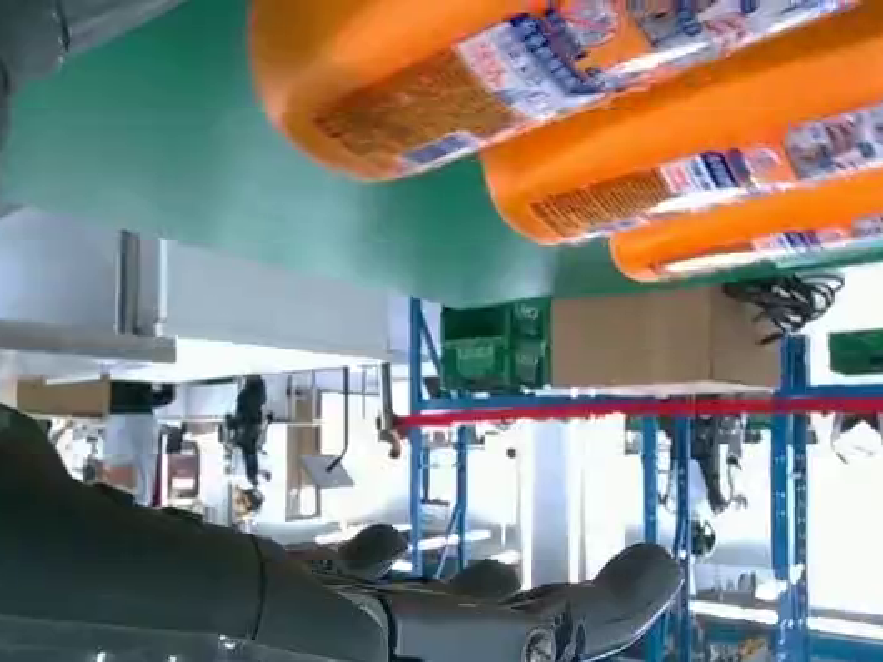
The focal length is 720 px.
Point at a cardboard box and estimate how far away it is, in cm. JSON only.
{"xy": [658, 342], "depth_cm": 78.0}
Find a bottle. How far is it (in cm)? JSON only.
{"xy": [399, 82], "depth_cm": 20.8}
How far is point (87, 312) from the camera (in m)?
1.23
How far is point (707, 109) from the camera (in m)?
0.26
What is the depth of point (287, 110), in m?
0.22
